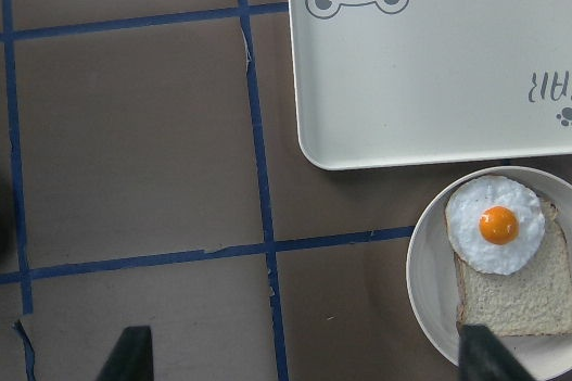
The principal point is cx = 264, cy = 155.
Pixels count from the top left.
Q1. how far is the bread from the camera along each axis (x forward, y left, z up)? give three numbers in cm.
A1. 46.7, -24.9, -13.7

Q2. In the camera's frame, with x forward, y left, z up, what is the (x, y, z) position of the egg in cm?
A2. 45.8, -21.0, -5.8

